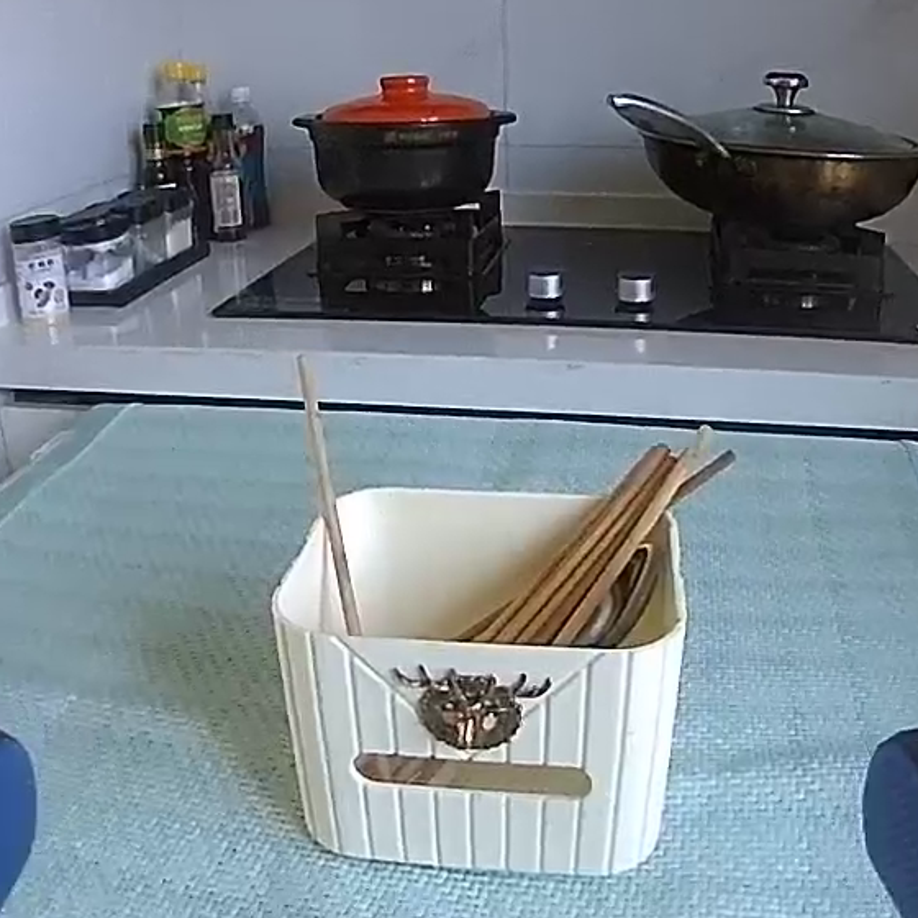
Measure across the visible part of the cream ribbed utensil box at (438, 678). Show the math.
Real size: about 15.5 cm
Edge pixels: (283, 673), (678, 688)
Size in pixels = sqrt((678 - 283)^2 + (688 - 673)^2) = 395 px
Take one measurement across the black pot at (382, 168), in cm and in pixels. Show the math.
Real size: about 20.1 cm
Edge pixels: (316, 164), (494, 161)
Size in pixels = sqrt((494 - 316)^2 + (164 - 161)^2) = 178 px
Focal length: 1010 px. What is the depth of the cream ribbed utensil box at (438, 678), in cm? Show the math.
Depth = focal length * real size / size in pixels = 1010 * 15.5 / 395 = 39.6 cm
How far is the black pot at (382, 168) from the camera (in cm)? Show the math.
Depth = focal length * real size / size in pixels = 1010 * 20.1 / 178 = 114.1 cm
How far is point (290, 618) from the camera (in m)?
0.383
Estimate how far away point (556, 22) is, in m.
1.282
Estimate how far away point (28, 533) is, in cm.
72.0
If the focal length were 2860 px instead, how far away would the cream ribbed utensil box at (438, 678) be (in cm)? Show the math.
Depth = focal length * real size / size in pixels = 2860 * 15.5 / 395 = 112.2 cm
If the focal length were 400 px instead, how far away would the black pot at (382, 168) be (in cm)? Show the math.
Depth = focal length * real size / size in pixels = 400 * 20.1 / 178 = 45.2 cm
